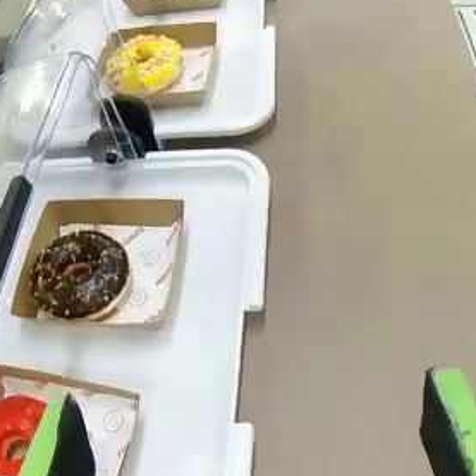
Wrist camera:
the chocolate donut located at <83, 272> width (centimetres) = 9.0
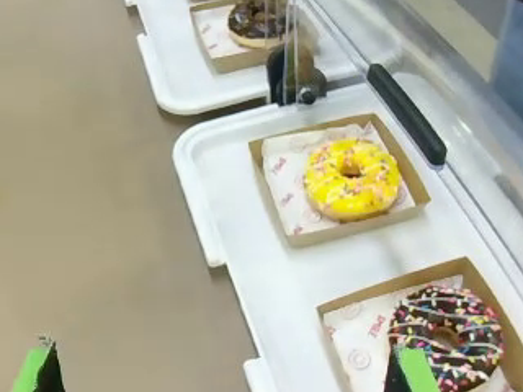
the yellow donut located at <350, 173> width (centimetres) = 9.1
